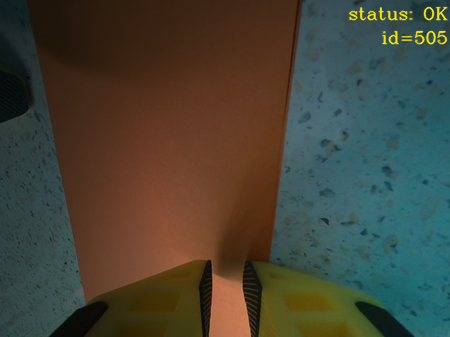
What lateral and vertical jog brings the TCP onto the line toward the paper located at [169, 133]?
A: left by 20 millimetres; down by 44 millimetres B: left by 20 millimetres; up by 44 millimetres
B
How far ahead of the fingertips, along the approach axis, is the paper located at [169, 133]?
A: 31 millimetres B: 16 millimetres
B
